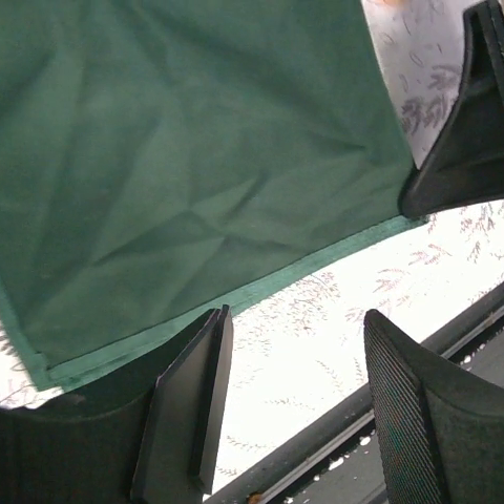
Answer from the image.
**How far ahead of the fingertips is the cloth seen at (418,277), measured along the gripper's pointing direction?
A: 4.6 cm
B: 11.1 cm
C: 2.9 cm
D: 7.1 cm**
B: 11.1 cm

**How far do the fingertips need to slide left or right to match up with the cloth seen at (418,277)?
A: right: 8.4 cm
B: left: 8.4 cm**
A: right: 8.4 cm

